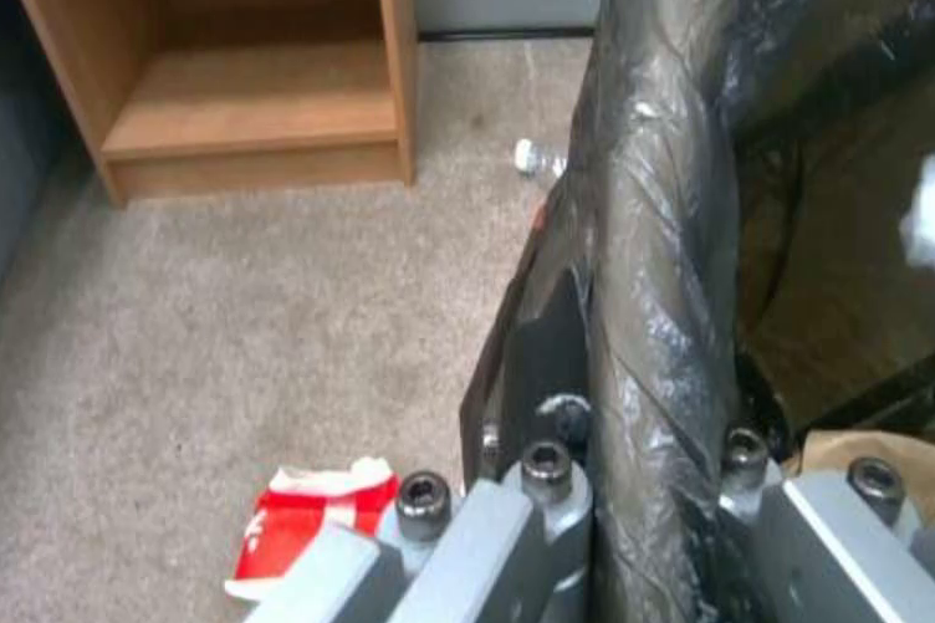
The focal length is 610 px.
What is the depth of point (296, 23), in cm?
90.9
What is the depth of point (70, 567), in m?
0.505
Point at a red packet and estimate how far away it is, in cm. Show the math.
Pixel: (301, 499)
Endpoints: (241, 550), (388, 466)
Size in the image = √((388 − 241)² + (550 − 466)²) = 169 px
Real size ≈ 13.1 cm
Distance = focal length × real size ÷ size in the image = 610 × 13.1 ÷ 169 = 47.3 cm
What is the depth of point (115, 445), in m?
0.573
